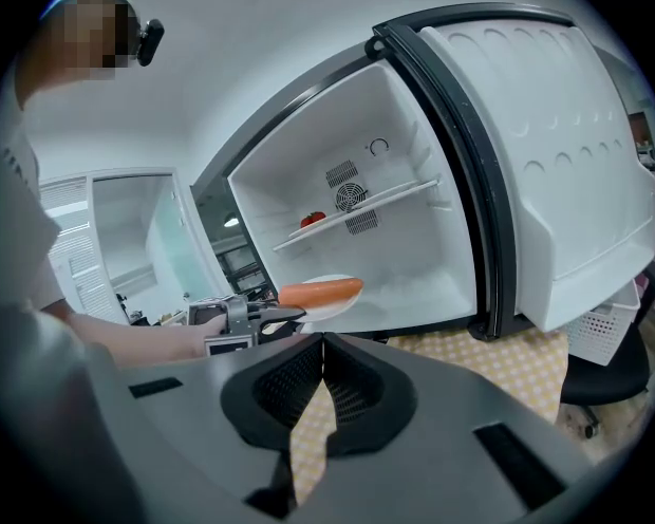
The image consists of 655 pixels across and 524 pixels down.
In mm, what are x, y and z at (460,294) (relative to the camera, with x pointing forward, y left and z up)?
(230, -232, -57)

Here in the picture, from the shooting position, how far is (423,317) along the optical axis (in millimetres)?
242

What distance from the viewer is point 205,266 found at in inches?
53.76

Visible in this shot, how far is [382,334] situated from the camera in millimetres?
270

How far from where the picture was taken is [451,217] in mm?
187

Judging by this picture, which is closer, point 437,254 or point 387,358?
point 387,358

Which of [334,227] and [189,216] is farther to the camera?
[189,216]

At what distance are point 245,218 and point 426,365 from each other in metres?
0.367

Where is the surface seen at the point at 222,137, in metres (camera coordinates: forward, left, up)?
(1.062, 0.951, 1.123)

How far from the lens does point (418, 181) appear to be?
11.77 inches

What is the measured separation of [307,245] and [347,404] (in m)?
0.422

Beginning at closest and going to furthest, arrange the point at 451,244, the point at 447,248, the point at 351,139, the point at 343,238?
the point at 451,244 → the point at 447,248 → the point at 351,139 → the point at 343,238

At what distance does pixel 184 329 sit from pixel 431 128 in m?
0.399

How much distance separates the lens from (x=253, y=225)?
12.83 inches

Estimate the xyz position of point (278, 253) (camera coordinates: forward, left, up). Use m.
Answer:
(0.367, 0.116, 0.021)

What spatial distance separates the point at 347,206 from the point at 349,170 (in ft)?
0.313

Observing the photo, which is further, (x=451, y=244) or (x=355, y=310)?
(x=355, y=310)

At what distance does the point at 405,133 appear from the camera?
9.00 inches

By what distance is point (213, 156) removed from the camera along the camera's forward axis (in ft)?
3.775

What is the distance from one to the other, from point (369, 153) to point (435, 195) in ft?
0.710

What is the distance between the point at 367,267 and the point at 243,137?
156.3 centimetres

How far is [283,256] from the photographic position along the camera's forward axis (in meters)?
0.379

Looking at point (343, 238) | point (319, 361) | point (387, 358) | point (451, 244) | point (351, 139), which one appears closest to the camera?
point (387, 358)
